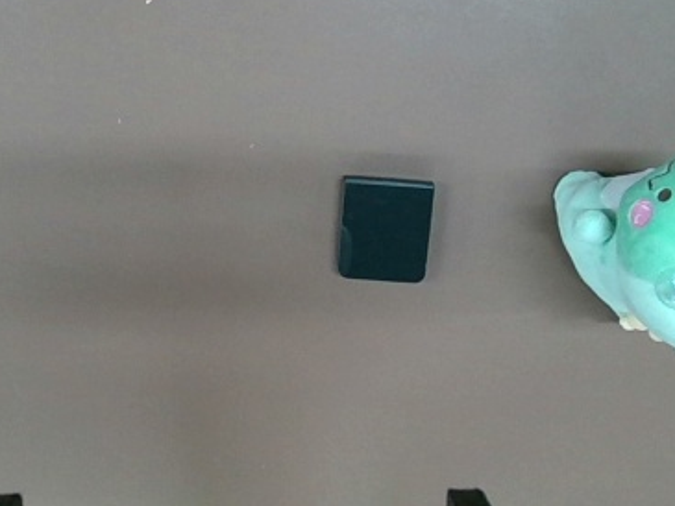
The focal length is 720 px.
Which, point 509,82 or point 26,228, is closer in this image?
point 509,82

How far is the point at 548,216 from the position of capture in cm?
58.4

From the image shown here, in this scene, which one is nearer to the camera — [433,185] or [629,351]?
[433,185]

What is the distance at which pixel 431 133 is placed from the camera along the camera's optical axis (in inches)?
22.39

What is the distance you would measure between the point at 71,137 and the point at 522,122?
36.3 cm

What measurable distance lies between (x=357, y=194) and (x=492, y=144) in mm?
112

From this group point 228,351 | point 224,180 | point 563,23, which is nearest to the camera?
point 563,23

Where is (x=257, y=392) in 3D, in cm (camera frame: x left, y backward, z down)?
(7.2, -63.7, 12.4)

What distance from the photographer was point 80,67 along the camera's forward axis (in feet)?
1.84

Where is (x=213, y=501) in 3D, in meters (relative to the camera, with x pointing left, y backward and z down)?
(0.117, -0.670, 0.235)

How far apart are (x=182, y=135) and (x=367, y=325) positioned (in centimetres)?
22.2

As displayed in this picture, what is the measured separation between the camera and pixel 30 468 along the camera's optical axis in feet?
2.19

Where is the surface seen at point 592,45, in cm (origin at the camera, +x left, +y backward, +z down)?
(-18.9, -54.5, -15.6)

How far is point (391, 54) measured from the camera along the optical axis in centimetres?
55.2

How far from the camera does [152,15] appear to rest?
1.801 ft

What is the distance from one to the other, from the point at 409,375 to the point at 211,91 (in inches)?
11.52

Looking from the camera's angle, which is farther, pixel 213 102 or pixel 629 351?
pixel 629 351

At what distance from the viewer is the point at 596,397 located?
0.63 metres

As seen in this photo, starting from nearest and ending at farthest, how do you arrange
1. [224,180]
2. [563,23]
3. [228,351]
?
[563,23]
[224,180]
[228,351]

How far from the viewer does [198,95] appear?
566mm

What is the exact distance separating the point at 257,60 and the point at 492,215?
8.82 inches

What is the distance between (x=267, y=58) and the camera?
21.90 inches

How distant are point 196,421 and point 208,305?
0.376 ft
